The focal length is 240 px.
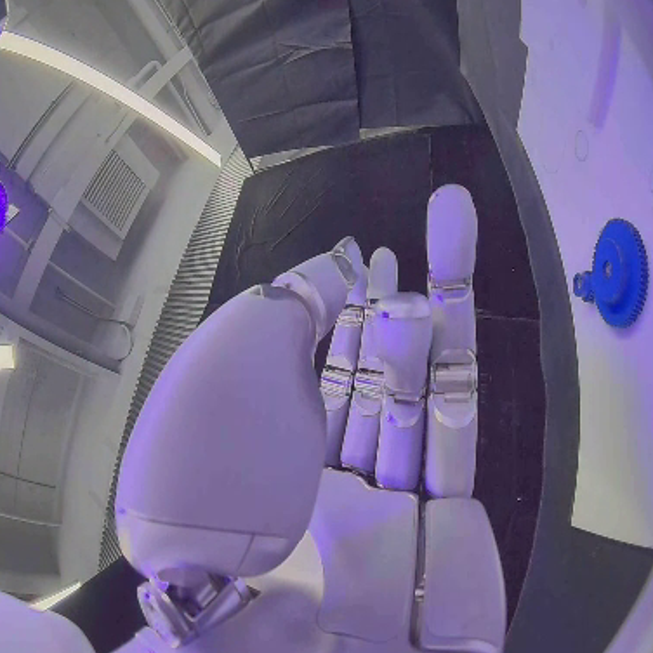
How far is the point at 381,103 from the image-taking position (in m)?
0.958

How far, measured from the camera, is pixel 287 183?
3.855 ft

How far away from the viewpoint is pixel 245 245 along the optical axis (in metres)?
1.115

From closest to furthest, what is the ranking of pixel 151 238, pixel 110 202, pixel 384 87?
pixel 384 87
pixel 110 202
pixel 151 238

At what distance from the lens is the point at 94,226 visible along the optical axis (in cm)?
107.9

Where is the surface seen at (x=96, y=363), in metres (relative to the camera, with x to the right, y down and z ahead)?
(-1.509, 0.198, 1.072)

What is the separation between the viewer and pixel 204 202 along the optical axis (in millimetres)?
1686

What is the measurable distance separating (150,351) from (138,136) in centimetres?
137.1

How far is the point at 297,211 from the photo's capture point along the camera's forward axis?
1.071 meters

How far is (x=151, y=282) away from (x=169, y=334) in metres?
0.493

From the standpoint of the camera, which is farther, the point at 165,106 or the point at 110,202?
the point at 165,106

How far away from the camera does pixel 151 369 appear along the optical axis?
116.1 centimetres

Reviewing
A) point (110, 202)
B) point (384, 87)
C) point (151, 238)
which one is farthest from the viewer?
point (151, 238)

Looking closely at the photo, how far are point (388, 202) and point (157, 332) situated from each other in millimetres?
1455

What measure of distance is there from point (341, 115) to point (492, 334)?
3.348ft

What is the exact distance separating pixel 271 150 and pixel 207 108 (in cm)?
174.9

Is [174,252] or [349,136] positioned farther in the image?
[174,252]

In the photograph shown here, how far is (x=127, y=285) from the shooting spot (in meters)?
1.334

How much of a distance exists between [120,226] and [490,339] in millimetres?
2244

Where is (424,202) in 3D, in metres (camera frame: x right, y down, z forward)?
(0.398, -0.391, 0.859)

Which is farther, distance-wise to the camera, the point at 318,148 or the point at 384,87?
the point at 318,148

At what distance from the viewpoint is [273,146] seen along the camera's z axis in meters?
1.164

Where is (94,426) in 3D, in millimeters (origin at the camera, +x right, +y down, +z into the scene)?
(-1475, 526, 989)
